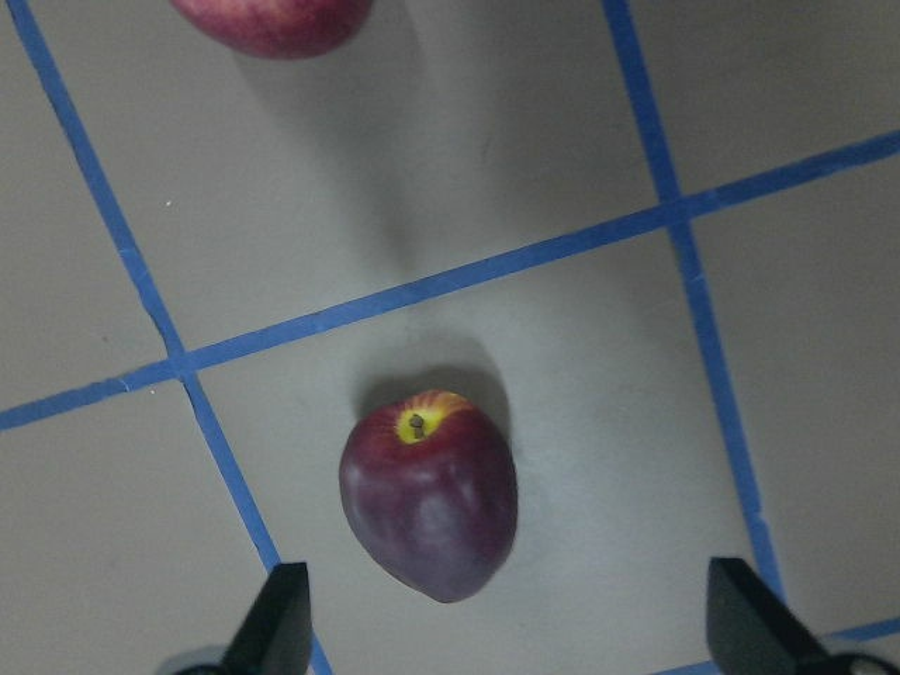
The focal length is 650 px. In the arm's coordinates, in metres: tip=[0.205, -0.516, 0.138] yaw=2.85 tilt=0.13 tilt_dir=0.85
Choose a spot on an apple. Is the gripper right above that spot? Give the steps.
Apple: pixel (431, 497)
Going straight down, the gripper lands at: (499, 394)
Gap right in the picture ≈ -0.026 m
Gap up in the picture ≈ -0.024 m
Picture right, in the arm's axes = (cos(yaw), sin(yaw)) = (cos(2.85), sin(2.85)) = (-0.958, 0.287)
Picture up, in the arm's axes = (-sin(yaw), cos(yaw)) = (-0.287, -0.958)
Move = gap right × picture right + gap up × picture up = -0.026 × (-0.958, 0.287) + (-0.024) × (-0.287, -0.958) = (0.032, 0.016) m
Target = tip + move = (0.205, -0.516) + (0.032, 0.016) = (0.237, -0.500) m
Distance to move = √(0.032² + 0.016²) = 0.036 m
Lined up (within 0.02 m)? 0.036 ≥ 0.02, so no
